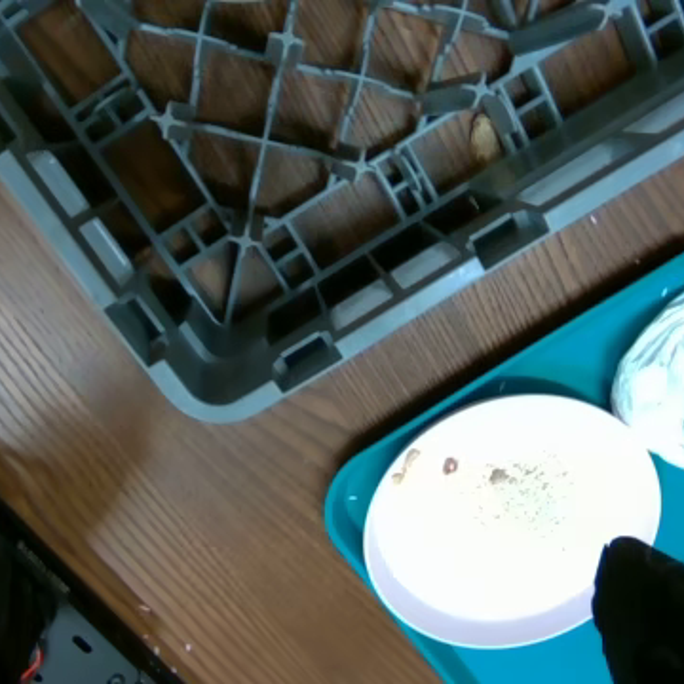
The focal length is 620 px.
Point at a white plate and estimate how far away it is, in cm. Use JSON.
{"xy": [485, 542], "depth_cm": 40.2}
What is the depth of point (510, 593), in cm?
41.5
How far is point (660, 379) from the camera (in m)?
0.347
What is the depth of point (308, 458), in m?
0.384
